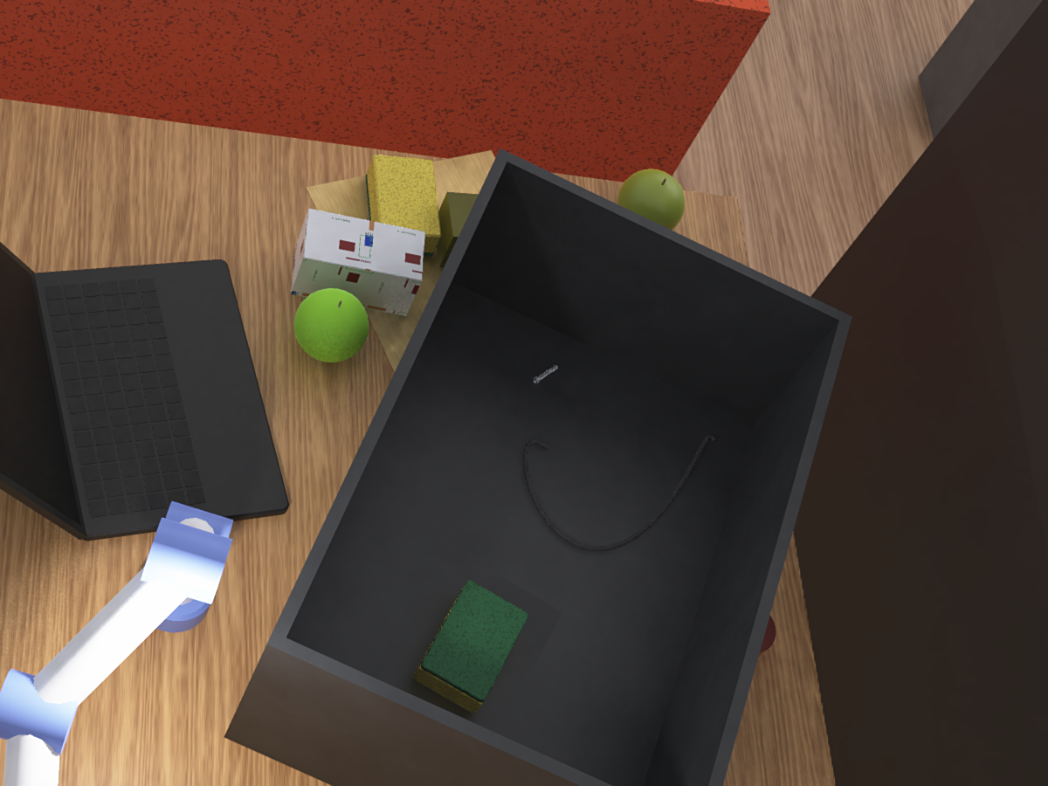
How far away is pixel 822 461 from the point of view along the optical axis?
230.5 centimetres

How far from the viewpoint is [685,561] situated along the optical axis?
186.0 cm

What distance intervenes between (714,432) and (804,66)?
1.512 m

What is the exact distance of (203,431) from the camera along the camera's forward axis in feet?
5.767

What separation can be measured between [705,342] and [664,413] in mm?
101

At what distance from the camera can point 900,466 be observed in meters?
2.108

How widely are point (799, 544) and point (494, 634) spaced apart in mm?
751

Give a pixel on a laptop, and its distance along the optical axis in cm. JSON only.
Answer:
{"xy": [130, 397], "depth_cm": 175.1}

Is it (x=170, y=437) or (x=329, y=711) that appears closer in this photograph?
(x=329, y=711)

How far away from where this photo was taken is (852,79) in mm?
3310

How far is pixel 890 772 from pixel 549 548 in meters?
0.552

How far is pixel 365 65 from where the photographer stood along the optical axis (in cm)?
216.7

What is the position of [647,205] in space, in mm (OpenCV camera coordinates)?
(142, -215, 2021)

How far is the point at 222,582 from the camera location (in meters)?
1.695

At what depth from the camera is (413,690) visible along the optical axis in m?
1.692

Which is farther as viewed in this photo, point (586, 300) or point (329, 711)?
point (586, 300)

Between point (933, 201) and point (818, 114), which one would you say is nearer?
point (933, 201)

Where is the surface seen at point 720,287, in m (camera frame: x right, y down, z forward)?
(0.203, -0.109, 1.824)
